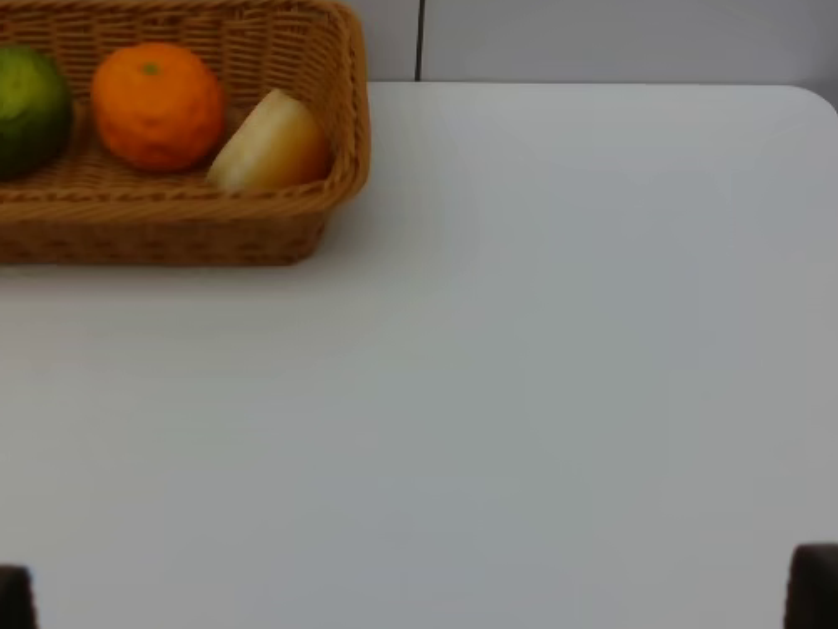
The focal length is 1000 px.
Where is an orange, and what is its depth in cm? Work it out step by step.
Position in the image: (156, 96)
Edges: (94, 107), (224, 107)
Span in the image = 224 − 94 = 130 px
Real span ≈ 7.1 cm
Depth = focal length × real span / span in the image = 1000 × 7.1 / 130 = 54.6 cm
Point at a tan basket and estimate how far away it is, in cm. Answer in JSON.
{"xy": [86, 209], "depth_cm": 47.4}
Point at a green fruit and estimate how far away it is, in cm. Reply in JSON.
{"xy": [0, 107], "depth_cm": 52.7}
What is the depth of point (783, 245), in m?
0.571
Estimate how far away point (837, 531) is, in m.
0.440
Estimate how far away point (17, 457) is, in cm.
46.0
